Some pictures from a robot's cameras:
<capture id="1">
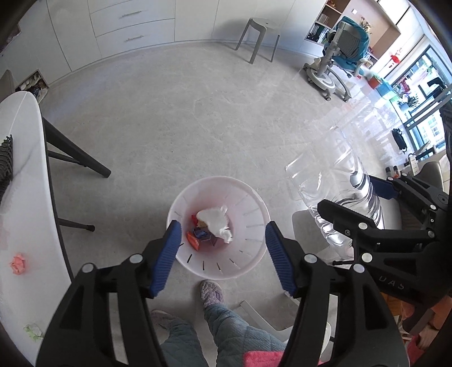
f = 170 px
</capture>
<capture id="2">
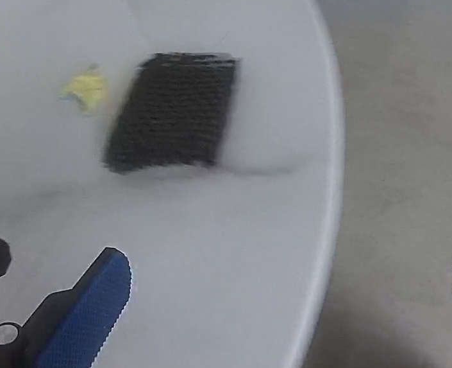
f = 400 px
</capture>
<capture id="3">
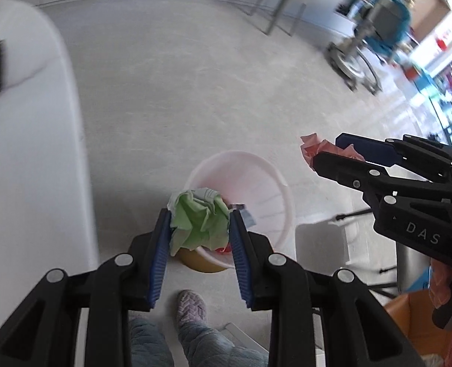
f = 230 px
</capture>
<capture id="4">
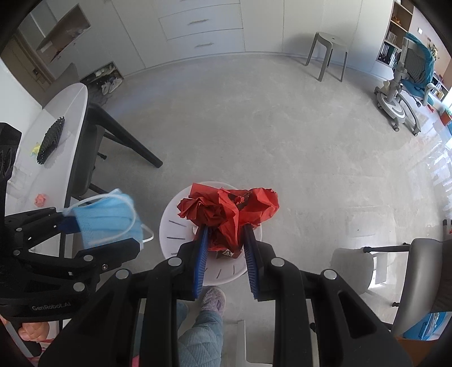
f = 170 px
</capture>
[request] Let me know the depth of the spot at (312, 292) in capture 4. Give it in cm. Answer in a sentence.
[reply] The spot at (312, 292) in capture 4 appears at a camera distance of 6.1 cm.
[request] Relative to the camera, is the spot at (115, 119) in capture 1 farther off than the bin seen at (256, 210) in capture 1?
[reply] yep
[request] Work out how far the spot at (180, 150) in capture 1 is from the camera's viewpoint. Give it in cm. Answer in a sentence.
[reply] The spot at (180, 150) in capture 1 has a depth from the camera of 102.2 cm.
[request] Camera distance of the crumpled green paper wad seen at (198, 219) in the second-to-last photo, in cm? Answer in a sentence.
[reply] The depth at the crumpled green paper wad seen at (198, 219) in the second-to-last photo is 11.8 cm.
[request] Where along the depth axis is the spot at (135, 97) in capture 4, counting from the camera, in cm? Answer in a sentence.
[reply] The estimated depth of the spot at (135, 97) in capture 4 from the camera is 149.7 cm.
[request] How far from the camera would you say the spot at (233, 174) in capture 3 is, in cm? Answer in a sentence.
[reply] The depth of the spot at (233, 174) in capture 3 is 60.6 cm.
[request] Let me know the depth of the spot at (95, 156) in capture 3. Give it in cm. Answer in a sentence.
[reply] From the lens, the spot at (95, 156) in capture 3 is about 91.7 cm away.
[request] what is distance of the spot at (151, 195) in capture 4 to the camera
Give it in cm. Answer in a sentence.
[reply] The camera sees the spot at (151, 195) in capture 4 at a depth of 105.8 cm.
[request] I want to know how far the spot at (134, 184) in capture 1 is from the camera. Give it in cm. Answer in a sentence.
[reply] Relative to the camera, the spot at (134, 184) in capture 1 sits at a depth of 91.2 cm.
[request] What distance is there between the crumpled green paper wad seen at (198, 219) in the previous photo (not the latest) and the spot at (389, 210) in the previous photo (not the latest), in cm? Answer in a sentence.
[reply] The crumpled green paper wad seen at (198, 219) in the previous photo (not the latest) and the spot at (389, 210) in the previous photo (not the latest) sit about 9.9 cm from each other.
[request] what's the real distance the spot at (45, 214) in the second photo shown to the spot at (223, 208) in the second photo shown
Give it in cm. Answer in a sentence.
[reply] From the spot at (45, 214) in the second photo shown to the spot at (223, 208) in the second photo shown it is 18.7 cm.
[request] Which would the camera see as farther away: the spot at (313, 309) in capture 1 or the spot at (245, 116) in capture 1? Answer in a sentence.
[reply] Of the pair the spot at (313, 309) in capture 1 and the spot at (245, 116) in capture 1, the one farther out is the spot at (245, 116) in capture 1.
